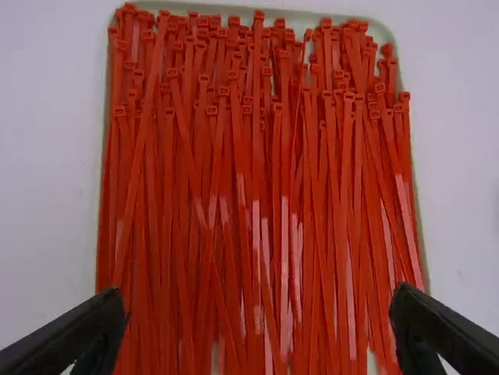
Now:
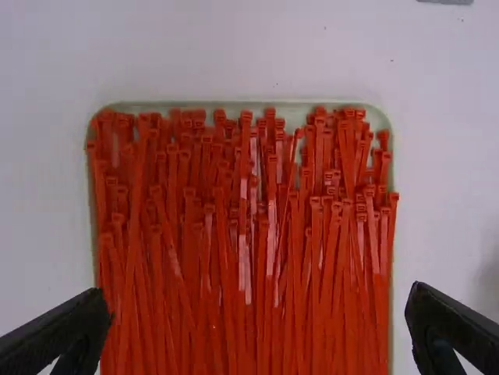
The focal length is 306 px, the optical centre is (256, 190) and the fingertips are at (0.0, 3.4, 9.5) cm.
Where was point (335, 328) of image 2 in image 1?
[359, 229]
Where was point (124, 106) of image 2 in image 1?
[146, 4]
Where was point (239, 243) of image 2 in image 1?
[253, 127]
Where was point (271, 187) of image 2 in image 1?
[284, 80]
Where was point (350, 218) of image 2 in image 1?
[363, 114]
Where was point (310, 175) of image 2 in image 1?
[321, 74]
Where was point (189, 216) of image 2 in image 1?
[202, 100]
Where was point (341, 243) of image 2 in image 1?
[357, 137]
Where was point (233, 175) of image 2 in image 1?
[247, 69]
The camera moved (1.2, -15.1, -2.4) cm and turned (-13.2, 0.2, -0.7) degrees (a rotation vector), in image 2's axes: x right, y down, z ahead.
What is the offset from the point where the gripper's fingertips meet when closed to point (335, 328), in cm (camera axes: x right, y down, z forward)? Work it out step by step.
Match in image 1: (359, 229)
Lens distortion: small
Without the rotation = (359, 229) rotated by (13.2, -0.2, 0.7) degrees = (357, 159)
Parallax in y = 159 - 328 = -169 px
Pixels from centre = 159 - 190 = -31 px
Depth = (focal length * move down - pixels from centre * move ahead) / parallax = (306 * (-15.1) - (-31) * (-2.4)) / (-169) = (-4620.6 - 74.4) / (-169) = -4695 / (-169) = 27.8 cm
Right of the camera ~ 7.3 cm
Down from the camera ~ 12.7 cm
Offset = (right, down, depth) - fingertips = (7.3, 12.7, 27.8) - (0.0, 3.4, 9.5) = (7.3, 9.3, 18.3) cm
Between the fingers? no
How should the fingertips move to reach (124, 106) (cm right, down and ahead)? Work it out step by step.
Match in image 1: (146, 4)
Lens distortion: small
Without the rotation = (146, 4) rotated by (13.2, -0.2, 0.7) degrees = (126, -113)
Parallax in y = -113 - 106 = -219 px
Pixels from centre = -113 - 190 = -303 px
Depth = (focal length * move down - pixels from centre * move ahead) / parallax = (306 * (-15.1) - (-303) * (-2.4)) / (-219) = (-4620.6 - 727.2) / (-219) = -5347.8 / (-219) = 24.4 cm
Right of the camera = (x - centre x) * depth / focal length = (124 - 256) * 24.4 / 306 = -10.5 cm
Down from the camera = (y - centre y) * depth / focal length = (106 - 190) * 24.4 / 306 = -6.7 cm
Offset = (right, down, depth) - fingertips = (-10.5, -6.7, 24.4) - (0.0, 3.4, 9.5) = (-10.5, -10.1, 14.9) cm
Between the fingers? no
